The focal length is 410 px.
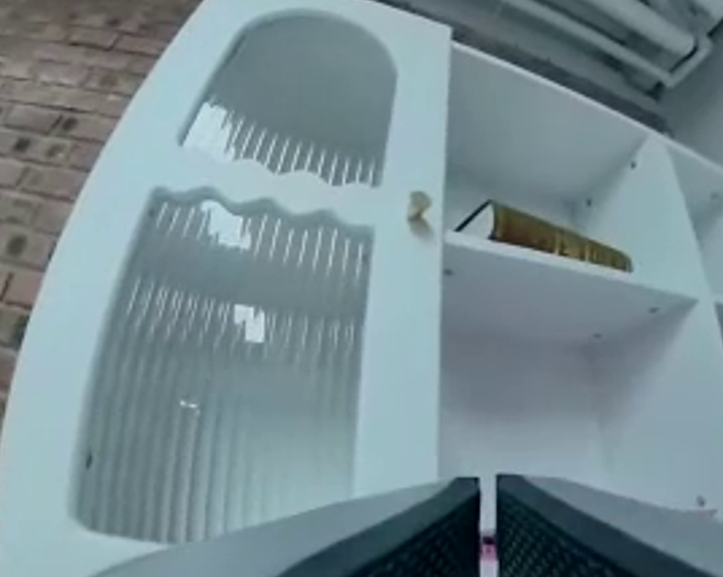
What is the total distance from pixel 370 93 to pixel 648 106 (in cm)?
135.9

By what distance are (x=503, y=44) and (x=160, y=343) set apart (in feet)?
4.09

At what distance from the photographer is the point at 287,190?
34.7 cm

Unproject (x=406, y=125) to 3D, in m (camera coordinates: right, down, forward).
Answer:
(0.039, -0.166, 0.400)

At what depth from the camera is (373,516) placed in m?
0.09

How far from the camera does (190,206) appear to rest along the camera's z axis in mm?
334

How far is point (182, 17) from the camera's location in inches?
33.58

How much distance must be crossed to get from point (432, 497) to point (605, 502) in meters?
0.04

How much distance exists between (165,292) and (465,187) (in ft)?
1.84

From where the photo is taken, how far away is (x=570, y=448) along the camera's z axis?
55.5 centimetres

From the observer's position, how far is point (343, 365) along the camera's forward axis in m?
0.31

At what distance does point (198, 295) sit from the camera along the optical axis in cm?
31.2

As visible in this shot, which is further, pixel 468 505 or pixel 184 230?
pixel 184 230

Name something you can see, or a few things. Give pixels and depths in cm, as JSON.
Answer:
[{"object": "door", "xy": [241, 338], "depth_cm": 30.6}]

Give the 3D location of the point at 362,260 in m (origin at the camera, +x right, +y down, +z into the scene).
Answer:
(0.001, -0.023, 0.339)

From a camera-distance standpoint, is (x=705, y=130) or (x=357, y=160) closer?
(x=357, y=160)

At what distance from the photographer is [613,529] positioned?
66 mm

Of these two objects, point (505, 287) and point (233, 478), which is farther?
point (505, 287)
